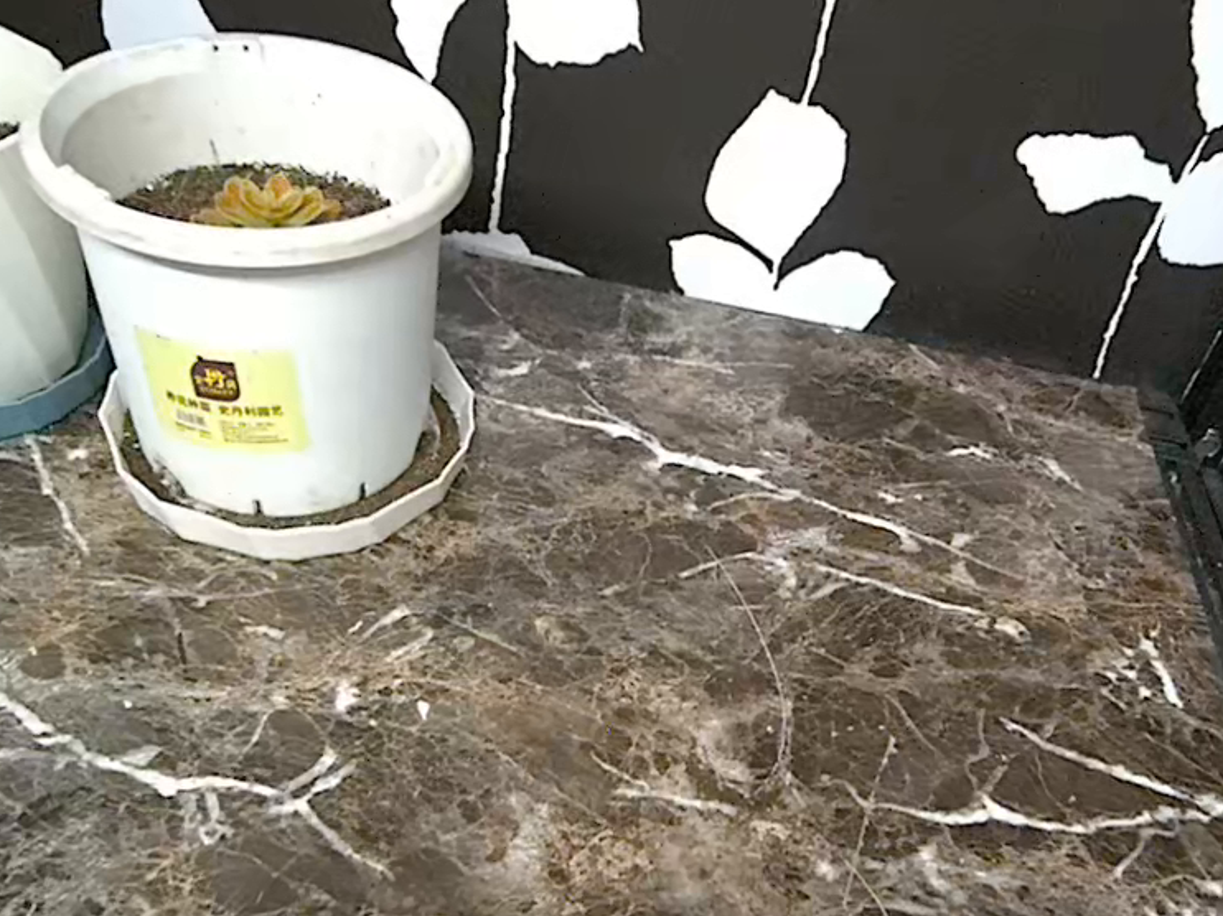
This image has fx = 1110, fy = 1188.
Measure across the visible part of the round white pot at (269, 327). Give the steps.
Actual span ≈ 19.5 cm
Opposite edges: (186, 493), (265, 37)
Span in the image = sqrt((265 - 186)^2 + (493 - 37)^2) = 463 px
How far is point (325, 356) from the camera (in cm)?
44.1
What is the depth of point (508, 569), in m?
0.501
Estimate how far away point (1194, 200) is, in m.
0.647
